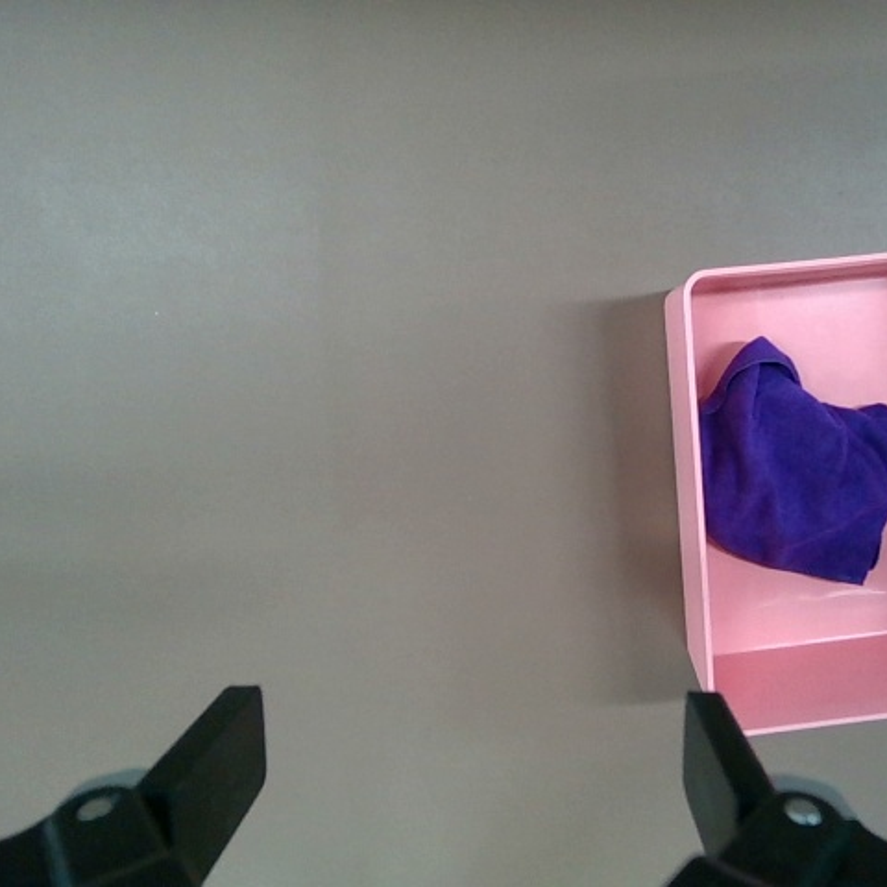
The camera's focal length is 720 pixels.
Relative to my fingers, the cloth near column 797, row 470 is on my right.
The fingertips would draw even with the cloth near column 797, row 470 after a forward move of 37.1 cm.
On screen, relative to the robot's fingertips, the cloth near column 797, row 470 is higher.
